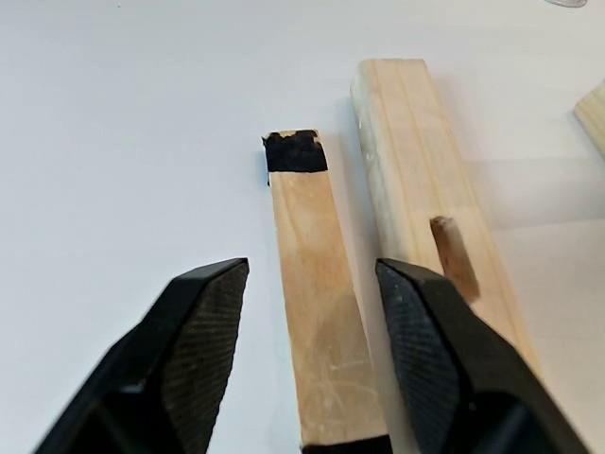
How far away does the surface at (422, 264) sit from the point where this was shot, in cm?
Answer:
11.0 centimetres
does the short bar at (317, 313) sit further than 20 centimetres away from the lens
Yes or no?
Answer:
no
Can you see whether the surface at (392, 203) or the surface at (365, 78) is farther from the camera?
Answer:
the surface at (365, 78)
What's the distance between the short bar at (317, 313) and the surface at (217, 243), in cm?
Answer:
5.3 centimetres
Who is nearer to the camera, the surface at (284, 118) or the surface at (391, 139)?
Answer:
the surface at (391, 139)
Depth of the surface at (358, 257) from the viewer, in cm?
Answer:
12.7 centimetres
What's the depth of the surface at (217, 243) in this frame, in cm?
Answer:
12.4 centimetres
